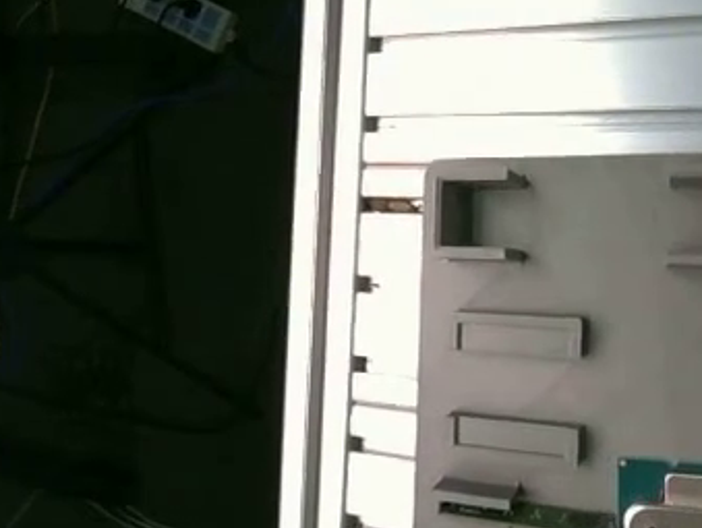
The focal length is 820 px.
Which sits in front relative to the camera, the spot at pixel (665,479) or the spot at pixel (143,524)? Answer: The spot at pixel (665,479)
what depth is the spot at pixel (193,326) at Answer: 4.3 feet
Which object, the spot at pixel (125,458) or the spot at pixel (448,268), has more distance to the camera? Answer: The spot at pixel (125,458)
Say the depth of the spot at pixel (166,13). Answer: 4.3 feet
please estimate depth for the spot at pixel (189,160) Answer: 4.3 feet
